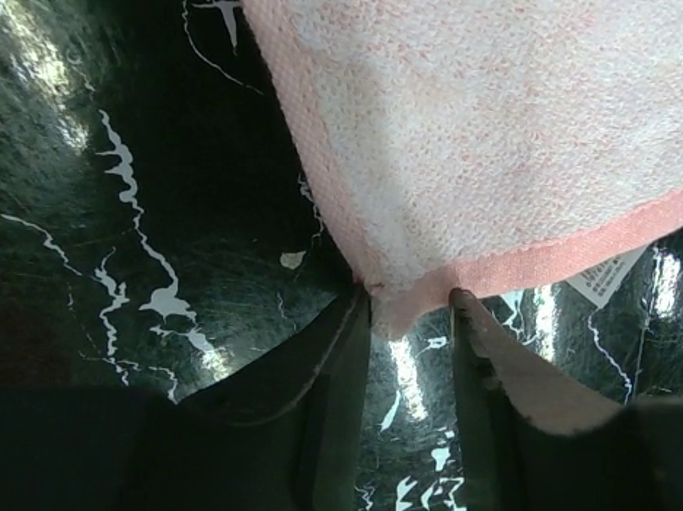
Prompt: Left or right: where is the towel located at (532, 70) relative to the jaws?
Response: right

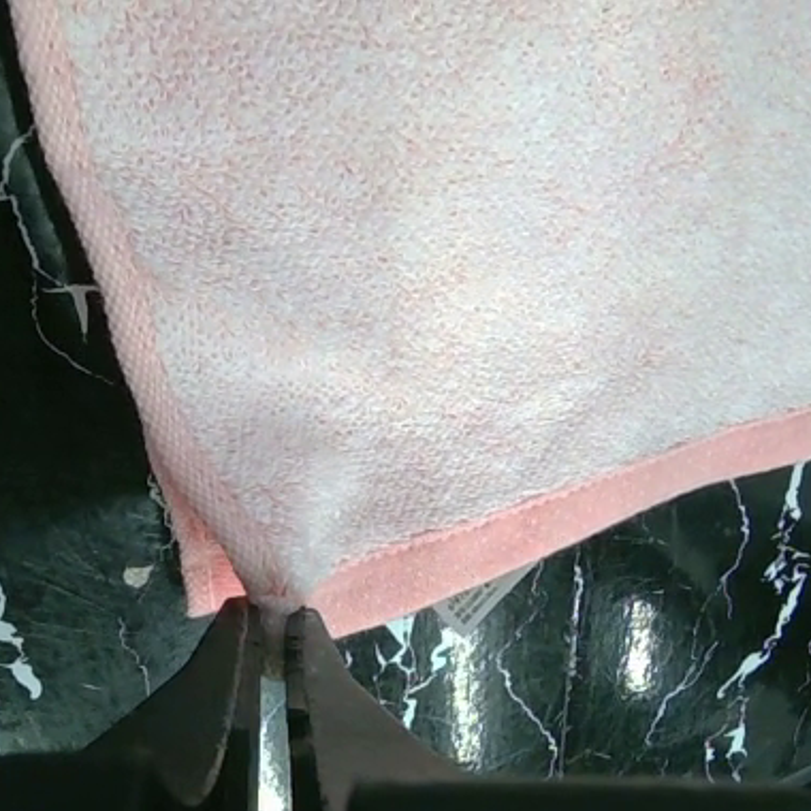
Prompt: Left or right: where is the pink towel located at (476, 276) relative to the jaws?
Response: right

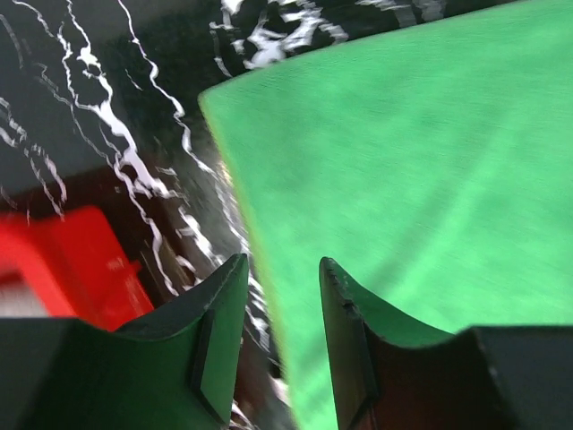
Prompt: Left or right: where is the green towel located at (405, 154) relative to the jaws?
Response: right

